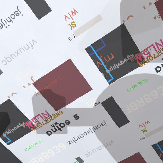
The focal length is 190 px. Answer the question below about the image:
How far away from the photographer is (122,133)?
0.174m

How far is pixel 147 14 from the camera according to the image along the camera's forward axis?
133 millimetres

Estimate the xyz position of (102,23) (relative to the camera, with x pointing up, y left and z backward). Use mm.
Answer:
(43, -16, -139)

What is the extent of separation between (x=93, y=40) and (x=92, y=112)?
65 millimetres

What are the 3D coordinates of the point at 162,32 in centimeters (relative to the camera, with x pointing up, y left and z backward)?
(3.8, -6.2, -13.7)

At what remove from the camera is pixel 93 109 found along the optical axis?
167 millimetres

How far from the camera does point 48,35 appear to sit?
146 millimetres

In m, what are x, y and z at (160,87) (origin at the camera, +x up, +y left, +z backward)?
(-0.005, -0.068, -0.154)

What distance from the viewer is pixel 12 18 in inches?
5.66

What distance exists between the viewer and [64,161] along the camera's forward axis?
0.192 m

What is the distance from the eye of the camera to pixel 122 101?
162mm

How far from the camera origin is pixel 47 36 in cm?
14.6

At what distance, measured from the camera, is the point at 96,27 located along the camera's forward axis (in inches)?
5.52

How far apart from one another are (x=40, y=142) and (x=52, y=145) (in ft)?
0.039
